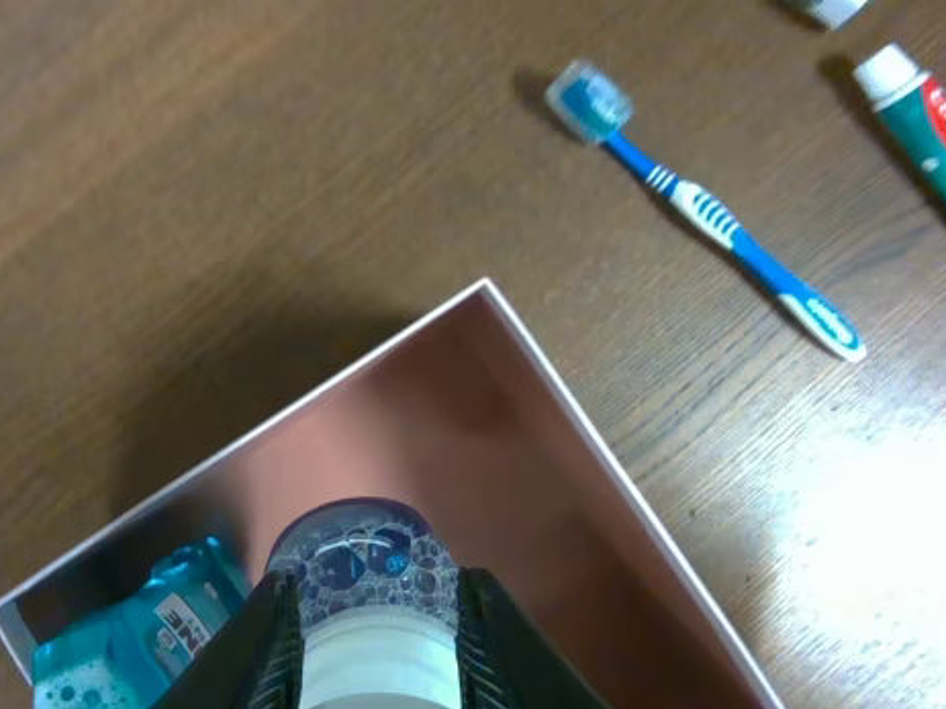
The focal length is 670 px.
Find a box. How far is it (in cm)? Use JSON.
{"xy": [446, 428], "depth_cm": 30.6}
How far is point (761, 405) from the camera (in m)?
0.310
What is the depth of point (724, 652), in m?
0.228
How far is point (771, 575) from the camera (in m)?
0.304
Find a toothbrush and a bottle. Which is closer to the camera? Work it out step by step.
Toothbrush: at (591, 103), depth ≈ 29.9 cm
Bottle: at (109, 665), depth ≈ 16.6 cm
Comparison: 16.6 < 29.9
Closer: bottle
